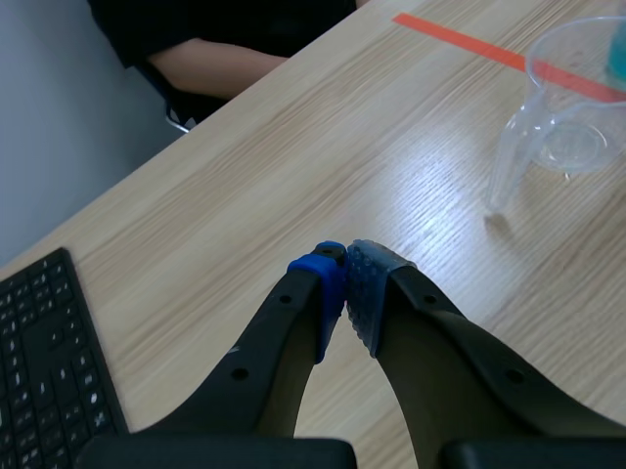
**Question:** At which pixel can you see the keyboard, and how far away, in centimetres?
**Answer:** (x=49, y=362), 34 cm

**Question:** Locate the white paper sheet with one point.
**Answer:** There isn't a white paper sheet in this view.

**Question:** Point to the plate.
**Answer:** I can't answer that: there isn't a plate in the photo.

